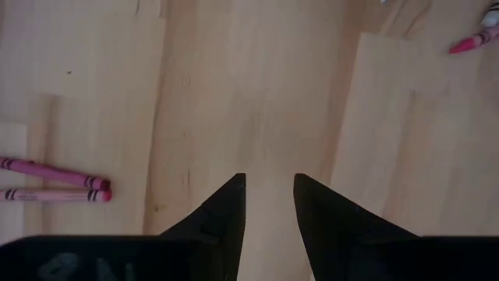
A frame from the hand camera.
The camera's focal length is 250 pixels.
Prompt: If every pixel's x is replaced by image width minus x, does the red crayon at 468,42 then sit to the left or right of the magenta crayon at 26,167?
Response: Left.

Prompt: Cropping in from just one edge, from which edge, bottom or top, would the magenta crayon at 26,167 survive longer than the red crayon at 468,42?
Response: Top.

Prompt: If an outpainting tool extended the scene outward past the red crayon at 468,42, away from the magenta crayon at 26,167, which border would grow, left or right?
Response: Right.

